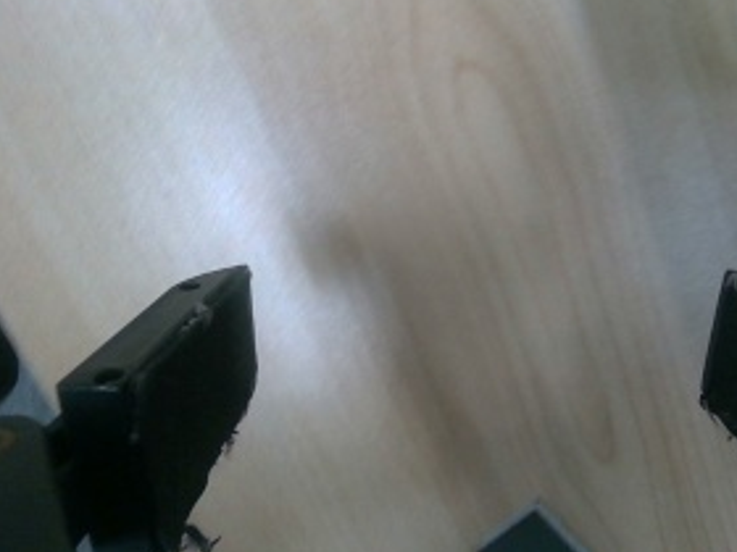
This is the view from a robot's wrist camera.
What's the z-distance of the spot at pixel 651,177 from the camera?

It's roughly 128 mm from the lens.

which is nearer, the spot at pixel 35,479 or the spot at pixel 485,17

Should be the spot at pixel 35,479.

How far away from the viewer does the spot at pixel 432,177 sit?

Looks like 132 mm.

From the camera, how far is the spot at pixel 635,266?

That's 132 mm.

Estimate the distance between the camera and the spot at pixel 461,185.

Roughly 132 mm from the viewpoint.

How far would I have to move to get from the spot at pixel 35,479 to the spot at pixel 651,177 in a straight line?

That's roughly 127 mm.

